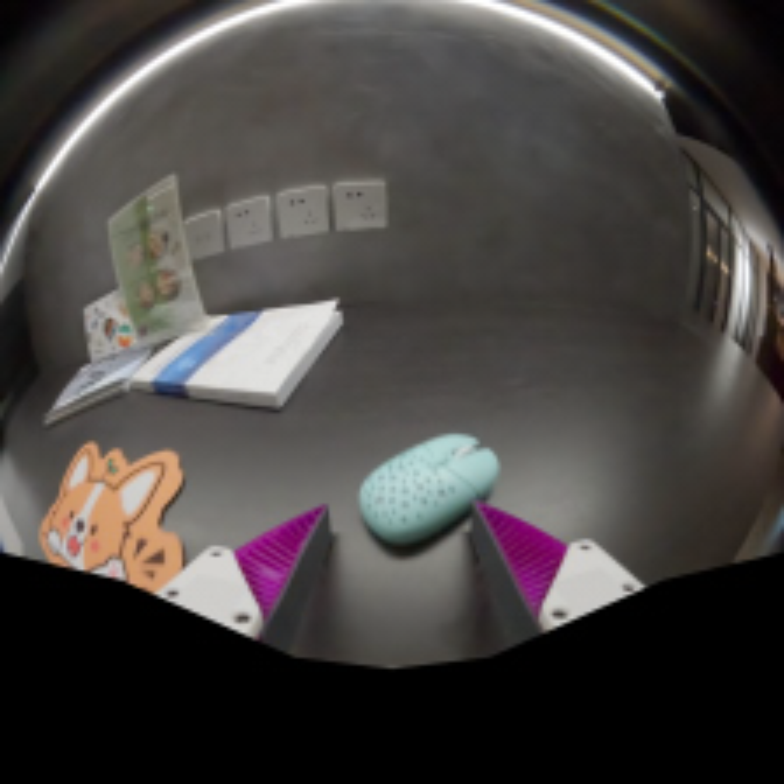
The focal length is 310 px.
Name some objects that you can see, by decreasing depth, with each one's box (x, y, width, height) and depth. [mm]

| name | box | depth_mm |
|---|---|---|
| white wall socket | [332, 182, 56, 49] | 456 |
| white wall socket | [276, 186, 53, 52] | 453 |
| white wall socket | [224, 196, 49, 52] | 449 |
| white wall socket | [186, 210, 38, 49] | 446 |
| white book | [133, 301, 210, 109] | 354 |
| light blue computer mouse | [360, 434, 140, 112] | 181 |

